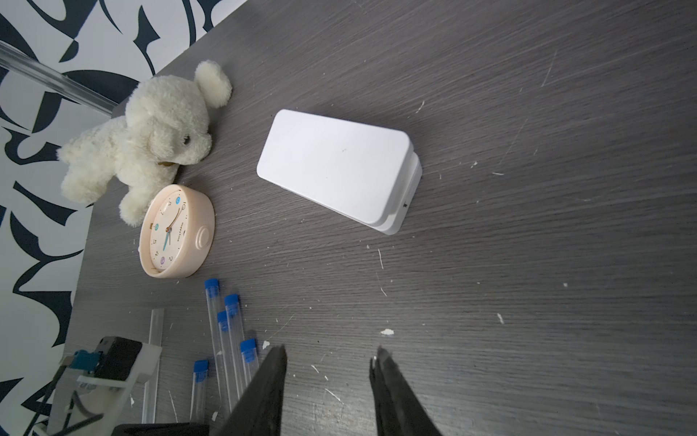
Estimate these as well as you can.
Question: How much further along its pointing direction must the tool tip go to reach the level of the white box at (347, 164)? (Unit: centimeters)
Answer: 12.5 cm

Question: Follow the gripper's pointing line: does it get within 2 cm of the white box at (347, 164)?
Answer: no

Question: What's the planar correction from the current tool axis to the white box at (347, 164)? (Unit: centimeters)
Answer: 0.7 cm to the right / 3.9 cm up

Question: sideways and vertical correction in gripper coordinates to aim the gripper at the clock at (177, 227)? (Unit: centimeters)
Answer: 21.9 cm to the left / 7.0 cm down

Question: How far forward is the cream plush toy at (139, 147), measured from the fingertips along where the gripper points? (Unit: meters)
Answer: 0.242 m

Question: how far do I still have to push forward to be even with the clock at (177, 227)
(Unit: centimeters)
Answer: 22.9 cm

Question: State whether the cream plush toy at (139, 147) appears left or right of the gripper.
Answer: left

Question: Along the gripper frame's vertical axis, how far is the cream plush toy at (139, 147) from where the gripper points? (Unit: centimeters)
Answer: 2.8 cm up

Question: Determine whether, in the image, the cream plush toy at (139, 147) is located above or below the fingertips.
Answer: above

